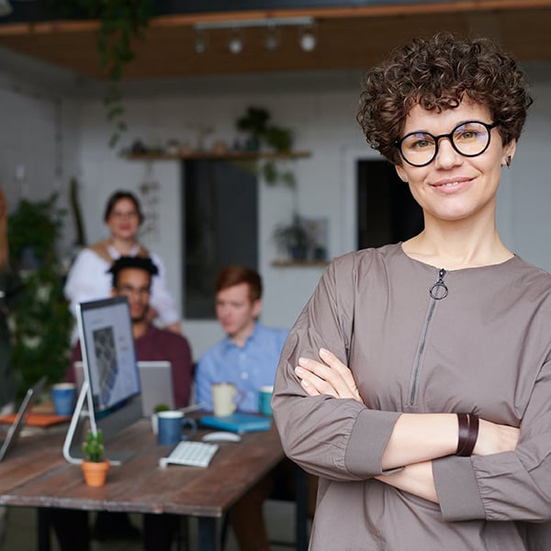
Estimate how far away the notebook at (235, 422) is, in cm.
304.5
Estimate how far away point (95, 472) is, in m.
2.26
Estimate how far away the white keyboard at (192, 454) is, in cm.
254.1
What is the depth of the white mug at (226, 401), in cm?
315.2
